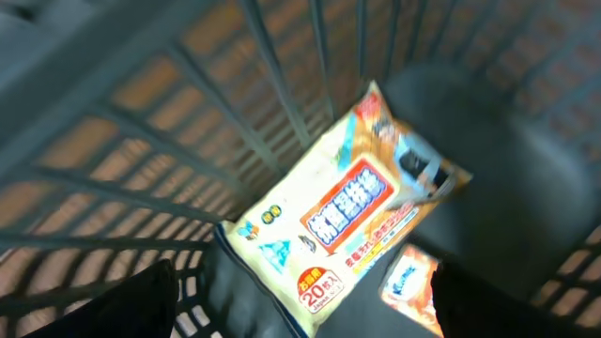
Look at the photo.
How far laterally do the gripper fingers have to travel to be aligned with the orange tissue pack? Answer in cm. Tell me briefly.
It comes to 9.6 centimeters right.
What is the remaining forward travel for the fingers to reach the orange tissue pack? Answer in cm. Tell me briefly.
12.3 centimeters more.
